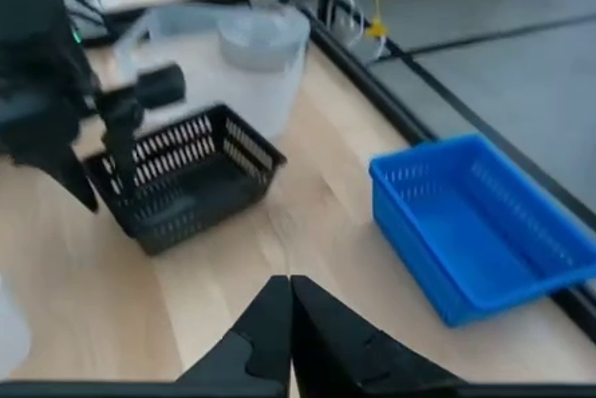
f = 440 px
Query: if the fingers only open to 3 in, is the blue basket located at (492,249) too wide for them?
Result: yes
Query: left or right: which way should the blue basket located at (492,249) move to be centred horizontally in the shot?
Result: left
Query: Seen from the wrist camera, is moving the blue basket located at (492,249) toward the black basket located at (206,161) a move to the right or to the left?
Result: left
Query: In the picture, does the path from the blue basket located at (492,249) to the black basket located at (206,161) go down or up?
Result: up
